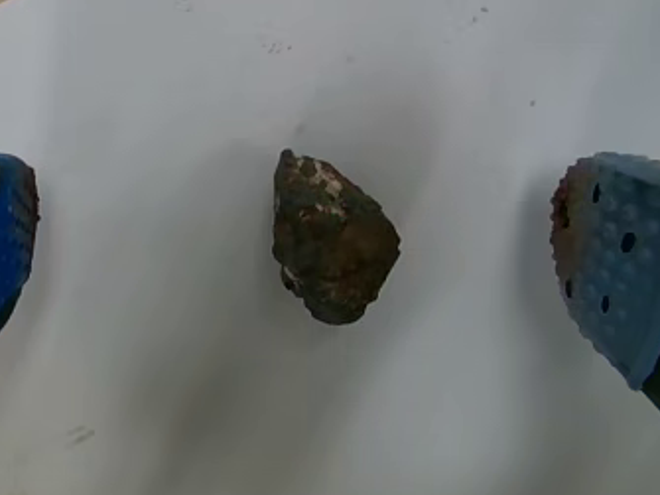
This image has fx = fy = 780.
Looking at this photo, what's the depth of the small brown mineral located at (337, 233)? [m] 0.112 meters
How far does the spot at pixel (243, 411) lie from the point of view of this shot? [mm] 143 millimeters
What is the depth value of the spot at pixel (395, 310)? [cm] 13.8 centimeters
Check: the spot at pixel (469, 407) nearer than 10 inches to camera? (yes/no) yes
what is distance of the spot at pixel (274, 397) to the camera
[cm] 14.2 centimeters
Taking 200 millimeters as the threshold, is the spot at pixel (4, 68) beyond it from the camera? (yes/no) no
